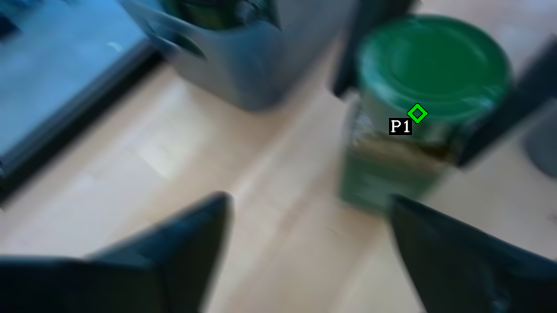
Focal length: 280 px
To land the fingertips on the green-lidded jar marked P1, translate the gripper 2.9 cm right, 4.0 cm up and 1.7 cm back.
